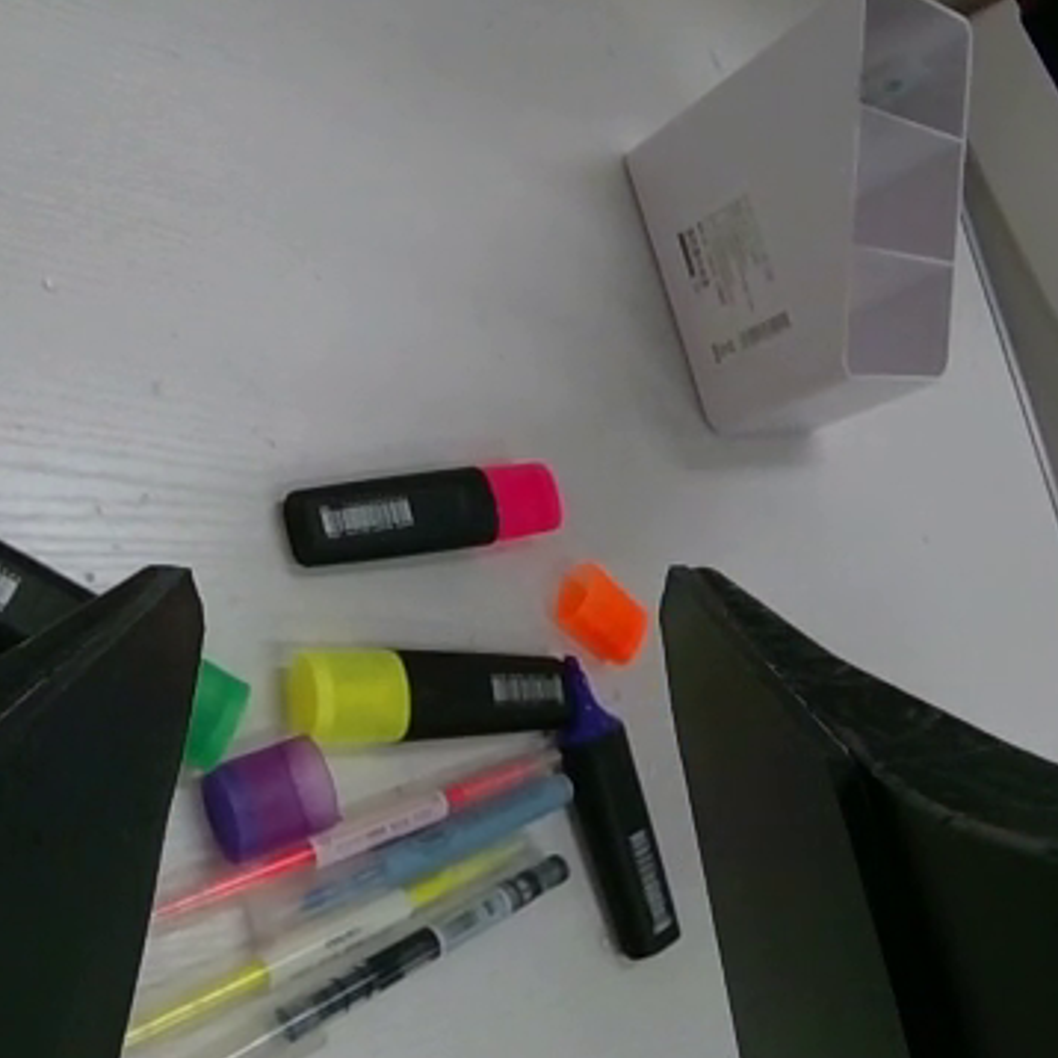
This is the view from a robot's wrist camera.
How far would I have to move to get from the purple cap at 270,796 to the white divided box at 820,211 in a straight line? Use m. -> I get 0.31 m.
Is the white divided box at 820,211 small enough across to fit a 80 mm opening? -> nope
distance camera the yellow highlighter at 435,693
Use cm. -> 34 cm from the camera.
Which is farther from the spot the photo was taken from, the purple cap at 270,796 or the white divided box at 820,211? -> I think the white divided box.
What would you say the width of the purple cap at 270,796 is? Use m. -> 0.03 m
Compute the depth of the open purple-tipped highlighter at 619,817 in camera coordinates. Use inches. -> About 15 in from the camera.
